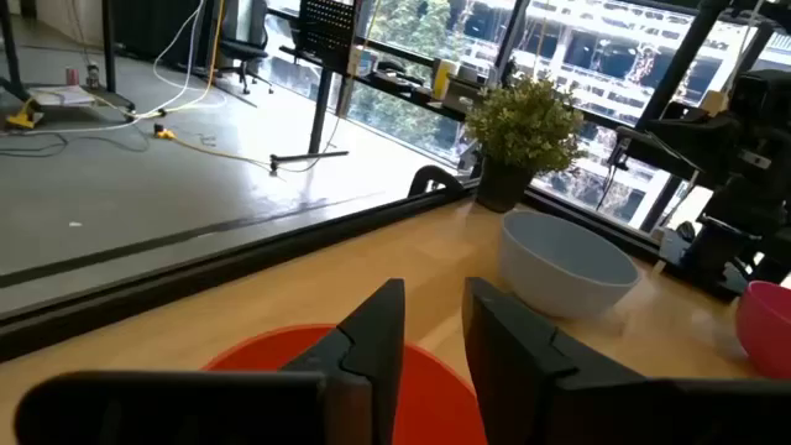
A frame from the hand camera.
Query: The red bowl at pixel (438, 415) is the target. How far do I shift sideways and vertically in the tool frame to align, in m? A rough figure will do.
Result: Right 0.01 metres / down 0.11 metres
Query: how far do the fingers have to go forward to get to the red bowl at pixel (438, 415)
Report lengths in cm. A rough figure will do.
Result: 7 centimetres
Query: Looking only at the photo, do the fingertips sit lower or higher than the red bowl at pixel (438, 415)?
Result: Higher
